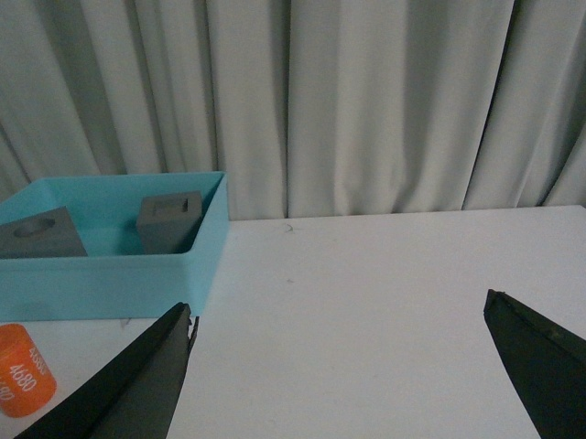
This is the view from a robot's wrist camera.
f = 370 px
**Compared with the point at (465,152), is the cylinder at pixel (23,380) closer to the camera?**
yep

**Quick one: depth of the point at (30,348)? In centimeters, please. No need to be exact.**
34 centimeters

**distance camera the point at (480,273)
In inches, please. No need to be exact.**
21 inches

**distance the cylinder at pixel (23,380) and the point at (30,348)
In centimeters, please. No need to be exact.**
3 centimeters

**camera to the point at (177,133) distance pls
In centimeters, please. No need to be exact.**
57 centimeters

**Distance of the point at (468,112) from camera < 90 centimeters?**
yep

